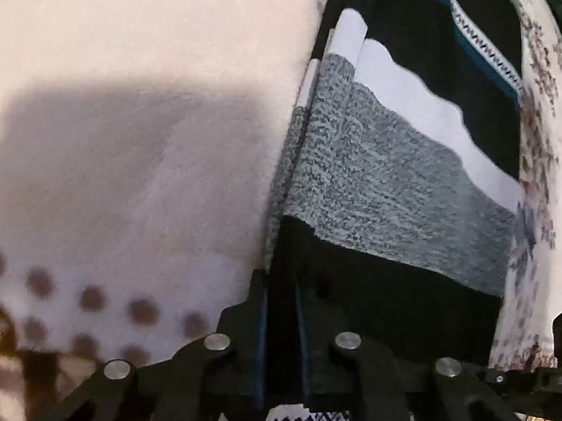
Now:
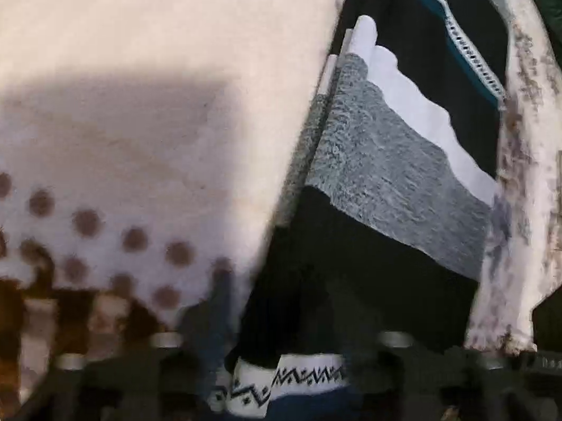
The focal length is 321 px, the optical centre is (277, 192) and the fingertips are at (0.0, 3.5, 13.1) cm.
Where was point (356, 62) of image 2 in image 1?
[335, 62]
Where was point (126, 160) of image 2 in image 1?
[75, 213]
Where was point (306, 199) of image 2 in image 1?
[285, 232]
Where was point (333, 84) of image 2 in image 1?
[313, 94]
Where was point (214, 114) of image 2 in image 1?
[172, 150]
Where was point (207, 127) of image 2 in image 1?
[164, 166]
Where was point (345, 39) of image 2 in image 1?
[327, 41]
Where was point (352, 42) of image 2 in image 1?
[333, 41]
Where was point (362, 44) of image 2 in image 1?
[345, 41]
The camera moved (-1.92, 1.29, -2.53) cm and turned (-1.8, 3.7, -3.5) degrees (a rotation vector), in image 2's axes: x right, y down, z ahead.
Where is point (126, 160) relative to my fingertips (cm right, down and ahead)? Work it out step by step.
In image 1: (75, 213)
Lens distortion: too large to triangulate
Depth ≈ 12.3 cm
Right of the camera ≈ -6.3 cm
Down from the camera ≈ -1.3 cm
From the fingertips = (right, down, depth) − fingertips = (-6.3, -1.3, 12.3) − (0.0, 3.5, 13.1) = (-6.3, -4.8, -0.8) cm
Is that point where the fingertips would close? no
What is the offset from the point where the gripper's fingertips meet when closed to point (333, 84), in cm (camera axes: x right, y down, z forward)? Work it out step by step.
In image 1: (313, 94)
Lens distortion: small
Without the rotation = (313, 94) rotated by (1.8, -3.7, 3.5) degrees = (299, 85)
Parallax in x = 299 − 333 = -34 px
Pixels from centre = 299 − 277 = 22 px
Depth = (focal length × move right − pixels from centre × move ahead) / parallax = (321 × (-1.92) − 22 × (-2.53)) / (-34) = (-616.32 − (-55.66)) / (-34) = -560.66 / (-34) = 16.5 cm
Right of the camera ≈ 3.0 cm
Down from the camera ≈ -5.8 cm
From the fingertips = (right, down, depth) − fingertips = (3.0, -5.8, 16.5) − (0.0, 3.5, 13.1) = (3.0, -9.3, 3.4) cm
Is that point where the fingertips would close? no
